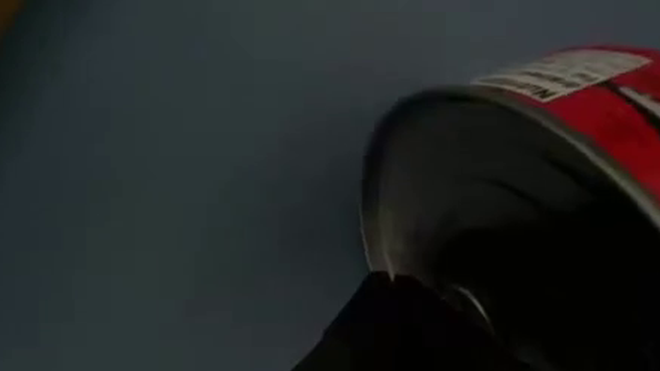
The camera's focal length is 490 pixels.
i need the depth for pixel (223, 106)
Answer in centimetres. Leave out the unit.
11.7

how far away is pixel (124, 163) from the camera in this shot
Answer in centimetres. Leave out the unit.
11.4

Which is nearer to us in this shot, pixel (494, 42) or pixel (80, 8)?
pixel (80, 8)

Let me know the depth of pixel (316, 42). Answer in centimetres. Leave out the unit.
12.0

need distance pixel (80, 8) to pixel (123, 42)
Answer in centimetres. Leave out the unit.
1.1

